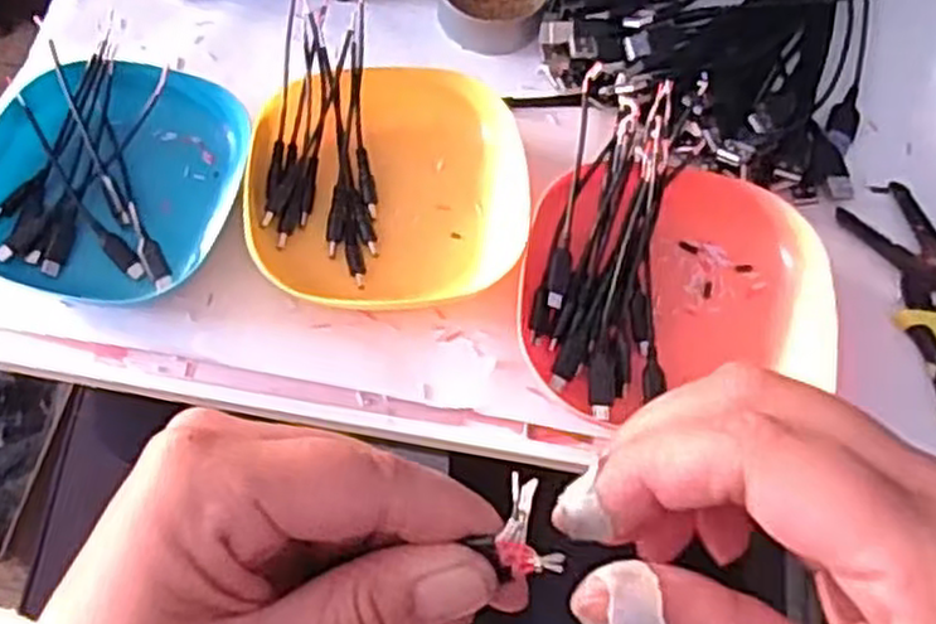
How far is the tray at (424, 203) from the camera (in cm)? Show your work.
Edges: (241, 188), (529, 188)
Physical size ≈ 15.1 cm
Apparent size = 529 − 241 = 288 px
Focal length ≈ 900 px
Distance from the camera = focal length × physical size ÷ apparent size = 900 × 15.1 ÷ 288 = 47.2 cm
